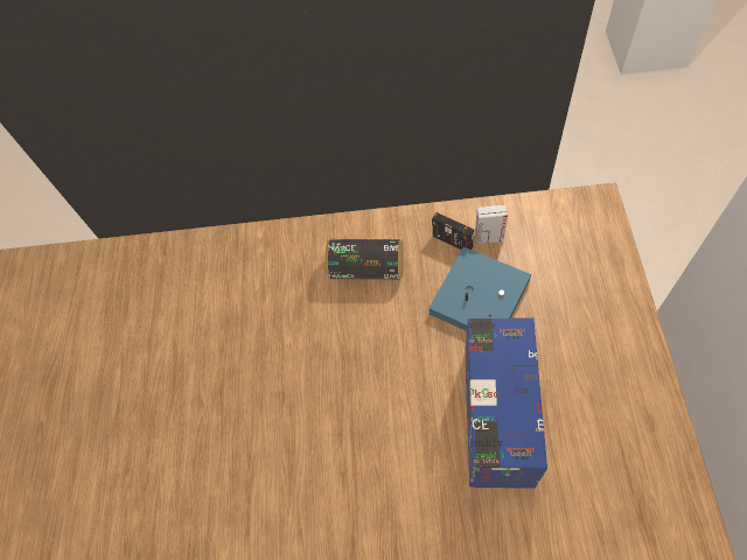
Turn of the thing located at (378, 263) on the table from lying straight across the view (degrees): 3
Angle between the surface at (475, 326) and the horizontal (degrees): 0
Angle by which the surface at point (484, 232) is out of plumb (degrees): 0
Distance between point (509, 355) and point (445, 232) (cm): 28.2
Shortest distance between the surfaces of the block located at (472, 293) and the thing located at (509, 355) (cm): 1.1
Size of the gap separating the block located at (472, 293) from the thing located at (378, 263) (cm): 6.3
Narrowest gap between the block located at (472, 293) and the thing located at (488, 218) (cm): 2.7
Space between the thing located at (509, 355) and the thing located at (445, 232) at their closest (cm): 17.7
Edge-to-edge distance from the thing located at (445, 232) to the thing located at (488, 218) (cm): 0.9
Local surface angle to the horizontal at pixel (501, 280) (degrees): 0
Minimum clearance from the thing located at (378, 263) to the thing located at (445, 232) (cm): 5.9
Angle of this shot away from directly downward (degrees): 29
